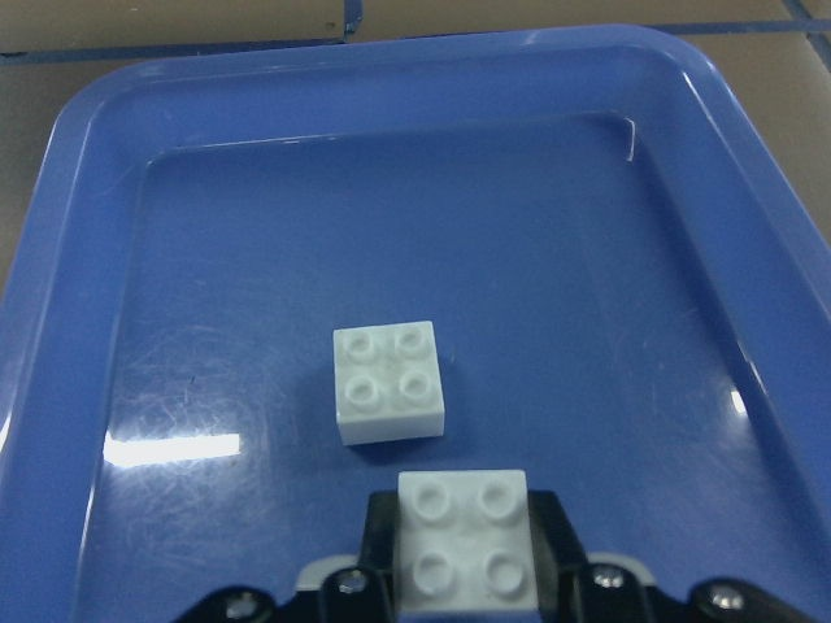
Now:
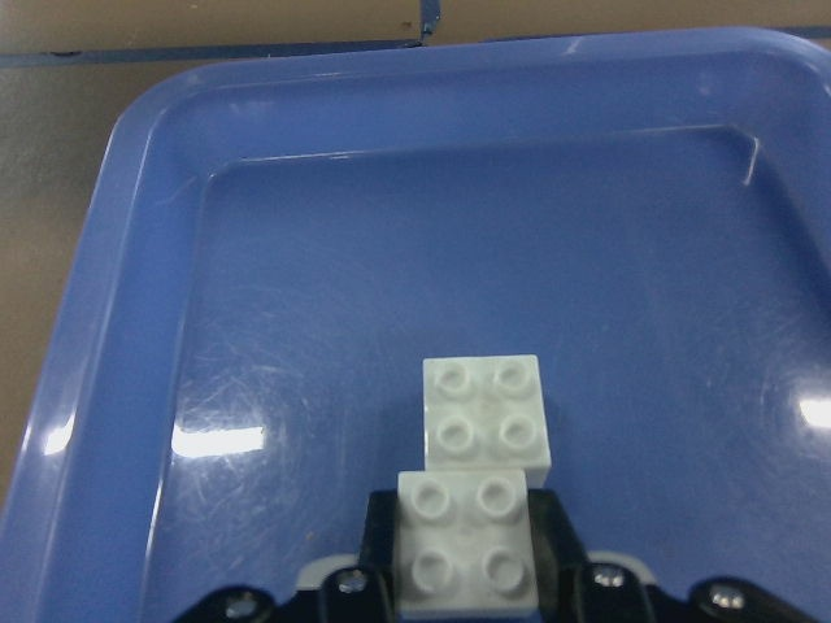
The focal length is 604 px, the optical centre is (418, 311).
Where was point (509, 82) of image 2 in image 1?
[414, 75]
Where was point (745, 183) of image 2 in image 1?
[629, 161]
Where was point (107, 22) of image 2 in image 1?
[50, 24]
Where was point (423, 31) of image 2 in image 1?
[346, 30]
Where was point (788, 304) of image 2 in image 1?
[652, 263]
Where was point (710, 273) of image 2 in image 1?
[587, 239]
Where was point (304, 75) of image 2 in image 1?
[229, 72]
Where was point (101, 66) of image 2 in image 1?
[46, 66]
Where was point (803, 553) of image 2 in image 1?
[647, 465]
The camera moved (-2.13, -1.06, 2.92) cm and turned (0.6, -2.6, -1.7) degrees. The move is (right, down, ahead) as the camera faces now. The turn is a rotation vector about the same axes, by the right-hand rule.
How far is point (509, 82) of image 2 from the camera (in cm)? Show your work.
Same point in image 1: (414, 75)
Lens distortion: small
Without the rotation = (414, 75) rotated by (-0.6, 2.6, 1.7) degrees = (448, 82)
Disparity in x = 448 − 509 = -61 px
Pixels from centre = 448 − 418 = 30 px
Depth = (focal length × move right − pixels from centre × move ahead) / disparity = (604 × (-2.13) − 30 × 2.92) / (-61) = (-1286.52 − 87.6) / (-61) = -1374.12 / (-61) = 22.5 cm
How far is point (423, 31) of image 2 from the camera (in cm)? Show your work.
Same point in image 1: (346, 30)
Lens distortion: small
Without the rotation = (346, 30) rotated by (-0.6, 2.6, 1.7) degrees = (382, 37)
Disparity in x = 382 − 423 = -41 px
Pixels from centre = 382 − 418 = -36 px
Depth = (focal length × move right − pixels from centre × move ahead) / disparity = (604 × (-2.13) − (-36) × 2.92) / (-41) = (-1286.52 − (-105.12)) / (-41) = -1181.4 / (-41) = 28.8 cm
